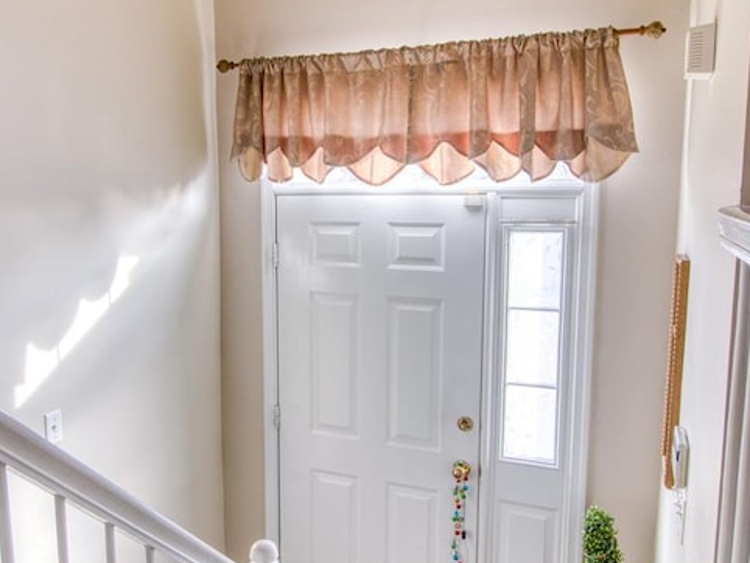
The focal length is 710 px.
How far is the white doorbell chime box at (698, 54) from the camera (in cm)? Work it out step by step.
Edges: (701, 24), (699, 79)
True size ≈ 13.0 cm
Size in the image = √((701 − 699)² + (79 − 24)²) = 55 px
Distance = focal length × true size / size in the image = 710 × 13.0 / 55 = 167.8 cm
